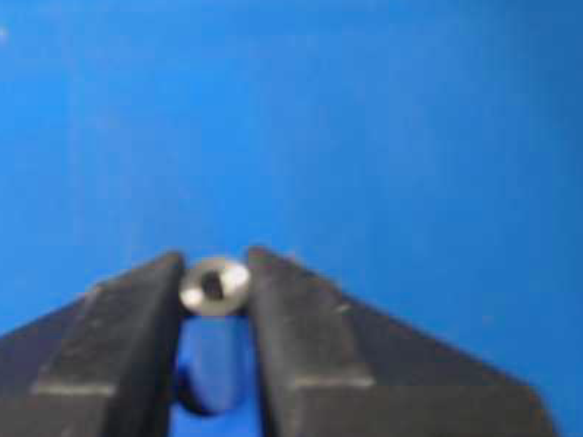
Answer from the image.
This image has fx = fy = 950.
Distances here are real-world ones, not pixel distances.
pixel (x=12, y=176) to pixel (x=510, y=107) straight line ... 15.6 centimeters
pixel (x=181, y=313) to pixel (x=151, y=59) straight line ... 17.1 centimeters
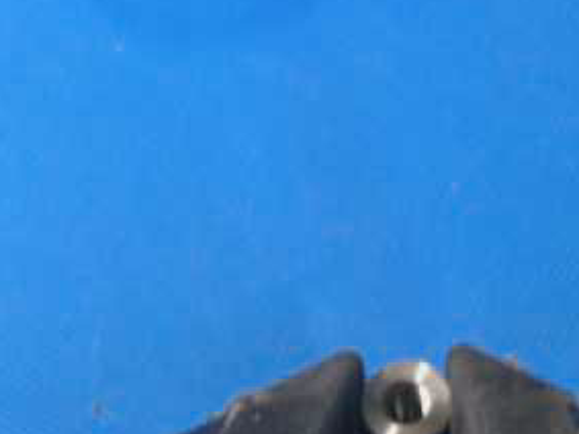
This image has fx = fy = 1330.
pixel (x=164, y=215) to pixel (x=424, y=150) straight line ... 4.8 centimeters
pixel (x=438, y=60) to pixel (x=369, y=291) straight line ... 5.1 centimeters
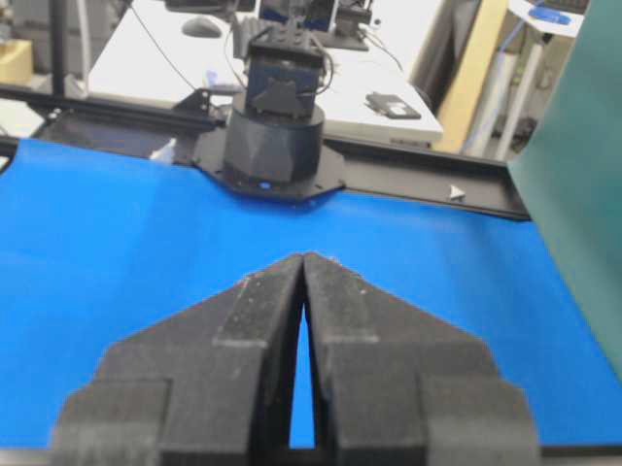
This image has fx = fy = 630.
pixel (x=603, y=21) to pixel (x=491, y=119) straight line ... 191.2 centimeters
pixel (x=486, y=359) to pixel (x=590, y=80) straight line ... 66.9 centimeters
